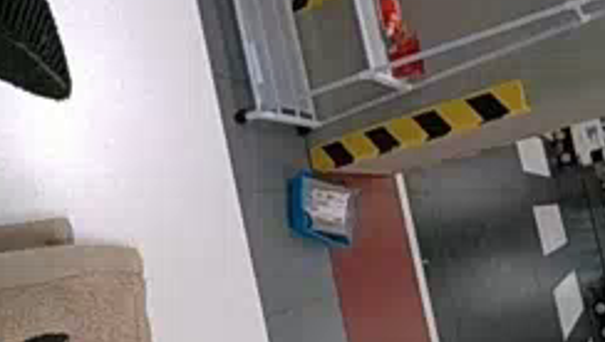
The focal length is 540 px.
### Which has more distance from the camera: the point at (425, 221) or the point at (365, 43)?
point at (425, 221)

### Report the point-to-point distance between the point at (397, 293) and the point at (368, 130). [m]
0.94

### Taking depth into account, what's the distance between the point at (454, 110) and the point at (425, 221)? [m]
1.36

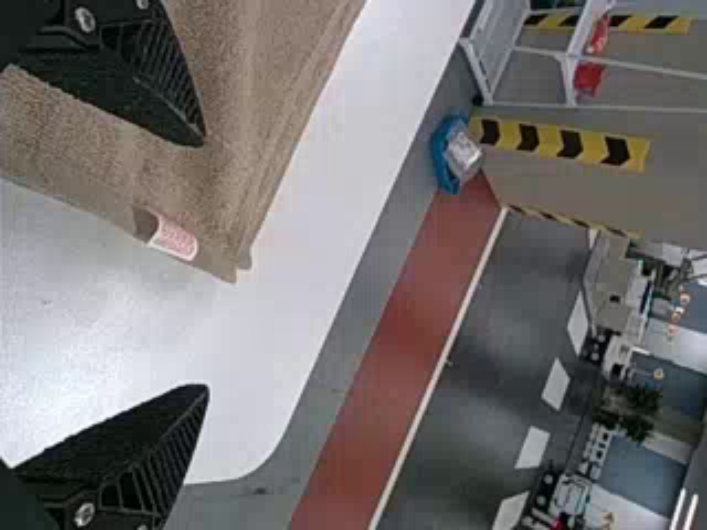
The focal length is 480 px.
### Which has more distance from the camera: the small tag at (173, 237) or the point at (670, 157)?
point at (670, 157)

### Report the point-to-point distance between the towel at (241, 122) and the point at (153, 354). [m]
0.15

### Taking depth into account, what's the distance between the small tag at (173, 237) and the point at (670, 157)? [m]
2.02

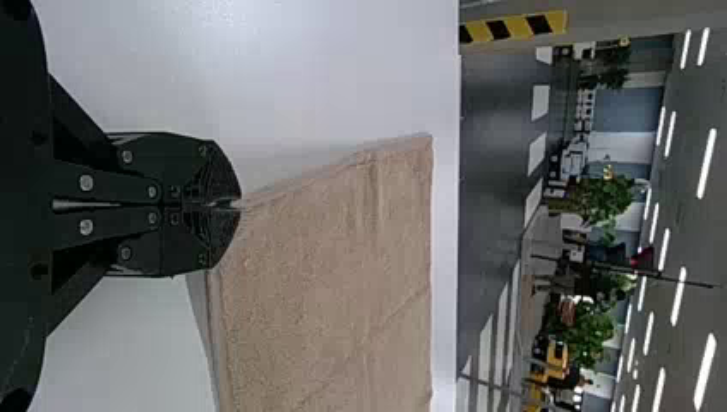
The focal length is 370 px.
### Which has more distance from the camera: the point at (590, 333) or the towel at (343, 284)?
point at (590, 333)

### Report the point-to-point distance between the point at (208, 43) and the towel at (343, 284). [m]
0.22

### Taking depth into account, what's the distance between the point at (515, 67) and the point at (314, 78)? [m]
5.05

